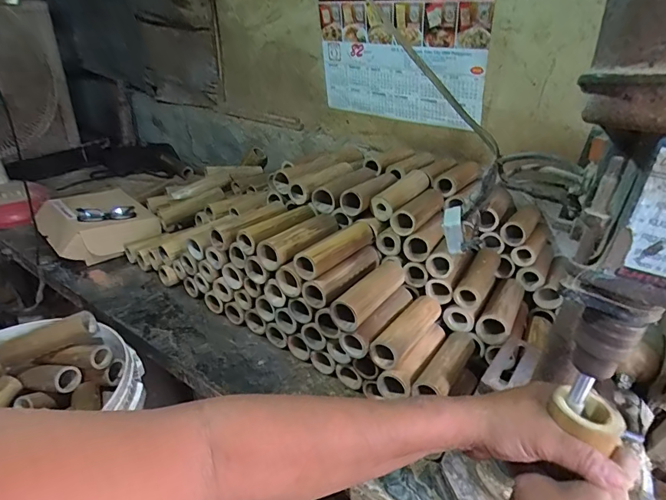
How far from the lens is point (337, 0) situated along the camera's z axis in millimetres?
1001

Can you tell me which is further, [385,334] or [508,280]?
[508,280]

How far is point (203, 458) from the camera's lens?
30.9 cm

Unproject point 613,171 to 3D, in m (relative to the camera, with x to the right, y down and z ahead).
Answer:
(0.186, -0.052, 0.267)

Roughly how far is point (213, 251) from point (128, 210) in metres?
0.414

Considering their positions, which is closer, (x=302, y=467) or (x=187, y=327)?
(x=302, y=467)

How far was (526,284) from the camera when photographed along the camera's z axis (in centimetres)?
85.5

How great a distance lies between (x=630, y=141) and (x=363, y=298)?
0.421 metres

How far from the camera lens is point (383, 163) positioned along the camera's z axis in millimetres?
1018

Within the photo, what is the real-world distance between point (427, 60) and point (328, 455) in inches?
34.76

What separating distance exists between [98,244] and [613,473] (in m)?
1.088

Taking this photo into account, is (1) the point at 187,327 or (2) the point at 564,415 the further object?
(1) the point at 187,327

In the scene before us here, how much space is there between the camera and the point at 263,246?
0.729m

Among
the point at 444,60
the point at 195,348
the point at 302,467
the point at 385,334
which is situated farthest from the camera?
the point at 444,60

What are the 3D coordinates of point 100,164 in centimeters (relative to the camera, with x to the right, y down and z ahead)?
(-88.2, -32.5, 153.4)

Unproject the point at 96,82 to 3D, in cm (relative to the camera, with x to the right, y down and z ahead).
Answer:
(-105.2, -74.7, 180.3)

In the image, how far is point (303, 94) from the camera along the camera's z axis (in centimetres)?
145.7

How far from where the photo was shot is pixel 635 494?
56.6 centimetres

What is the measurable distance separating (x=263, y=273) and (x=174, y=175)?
995 mm

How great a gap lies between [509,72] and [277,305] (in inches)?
26.75

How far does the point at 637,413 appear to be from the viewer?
2.327 feet

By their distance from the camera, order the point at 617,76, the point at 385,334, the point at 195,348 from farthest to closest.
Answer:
1. the point at 195,348
2. the point at 385,334
3. the point at 617,76

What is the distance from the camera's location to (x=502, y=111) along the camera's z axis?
0.899 metres
